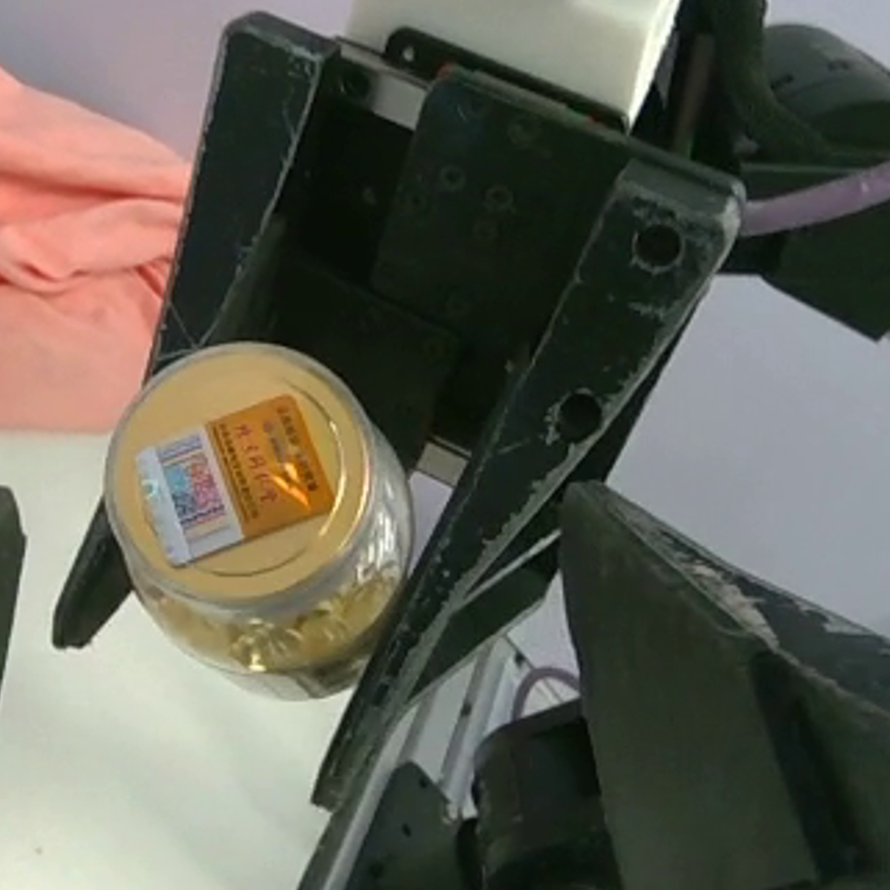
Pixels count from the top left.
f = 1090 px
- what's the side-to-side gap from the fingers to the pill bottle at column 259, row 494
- 0.004 metres to the left.
